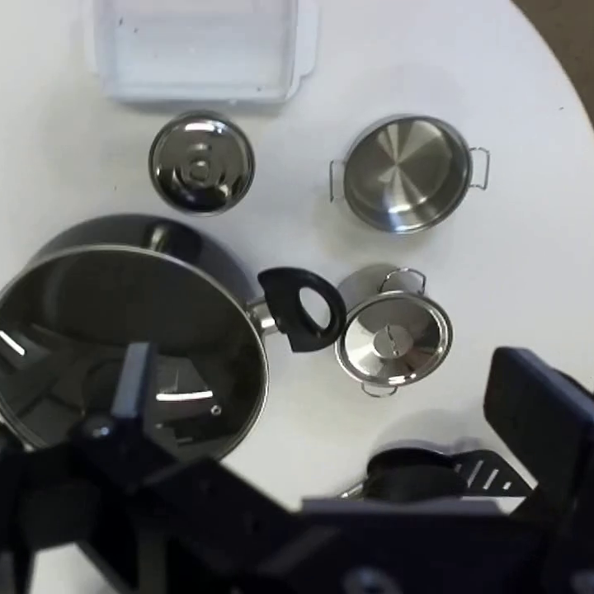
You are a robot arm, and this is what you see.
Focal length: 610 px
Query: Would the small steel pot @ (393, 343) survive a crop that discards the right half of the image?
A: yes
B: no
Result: B
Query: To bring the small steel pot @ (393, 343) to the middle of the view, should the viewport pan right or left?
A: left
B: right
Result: B
